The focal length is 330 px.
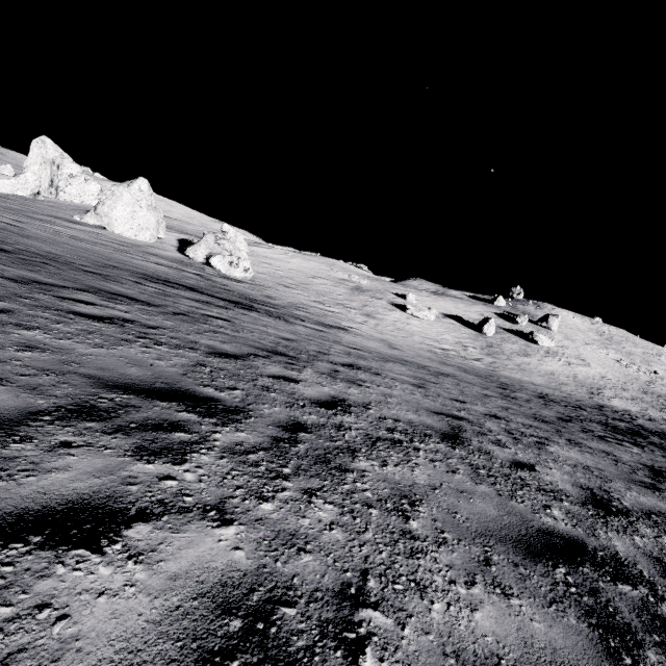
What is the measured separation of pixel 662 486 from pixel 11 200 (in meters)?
38.6

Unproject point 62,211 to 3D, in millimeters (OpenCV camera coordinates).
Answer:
(-22934, -10296, 28281)

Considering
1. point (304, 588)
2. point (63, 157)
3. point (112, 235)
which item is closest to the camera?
point (304, 588)

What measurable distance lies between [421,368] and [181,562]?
1346 cm

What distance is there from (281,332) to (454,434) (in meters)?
6.76

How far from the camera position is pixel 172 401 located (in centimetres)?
340

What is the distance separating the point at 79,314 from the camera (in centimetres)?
534

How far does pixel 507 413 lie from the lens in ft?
32.8

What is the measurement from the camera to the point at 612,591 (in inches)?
106

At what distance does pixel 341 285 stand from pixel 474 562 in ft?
127

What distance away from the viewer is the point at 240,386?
15.0 feet

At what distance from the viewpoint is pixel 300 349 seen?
9.22m

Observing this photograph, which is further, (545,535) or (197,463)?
(545,535)

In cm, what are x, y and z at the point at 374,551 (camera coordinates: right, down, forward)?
(27, 145, 222)

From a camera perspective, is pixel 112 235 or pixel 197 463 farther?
pixel 112 235

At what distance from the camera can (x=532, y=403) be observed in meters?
15.0

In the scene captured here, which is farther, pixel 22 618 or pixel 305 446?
pixel 305 446

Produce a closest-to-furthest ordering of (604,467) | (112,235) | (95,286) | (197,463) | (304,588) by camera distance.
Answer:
(304,588)
(197,463)
(604,467)
(95,286)
(112,235)

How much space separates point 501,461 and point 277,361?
4.33 meters

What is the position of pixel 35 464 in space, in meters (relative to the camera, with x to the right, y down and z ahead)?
(-1.74, 0.77, 1.95)

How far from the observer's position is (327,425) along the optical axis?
4.23 m

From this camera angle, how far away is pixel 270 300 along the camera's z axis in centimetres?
2105

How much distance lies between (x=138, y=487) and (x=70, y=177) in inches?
2151
